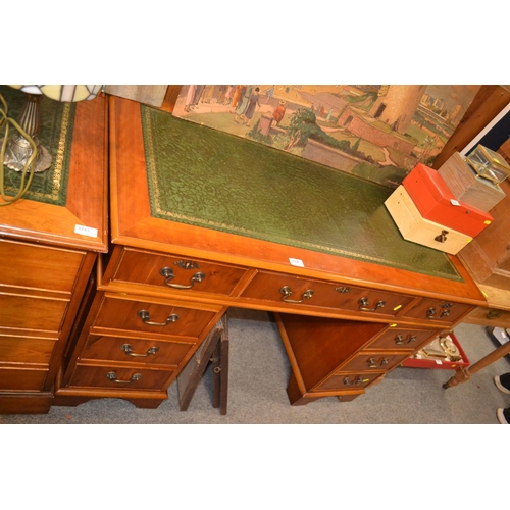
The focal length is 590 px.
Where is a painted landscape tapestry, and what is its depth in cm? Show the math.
Pixel: (336, 121)
Edges: (176, 109), (452, 131)
Apparent size = √((452 - 176)² + (131 - 109)²) = 277 px
Real size ≈ 94.4 cm
Depth = focal length × real size / apparent size = 590 × 94.4 / 277 = 201.1 cm
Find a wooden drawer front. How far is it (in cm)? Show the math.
Pixel: (323, 294)
Edges: (248, 286), (407, 304)
Apparent size = √((407 - 248)² + (304 - 286)²) = 160 px
Real size ≈ 47.6 cm
Depth = focal length × real size / apparent size = 590 × 47.6 / 160 = 175.5 cm
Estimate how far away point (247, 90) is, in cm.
184.5
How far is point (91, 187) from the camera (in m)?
1.481
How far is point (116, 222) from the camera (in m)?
1.430
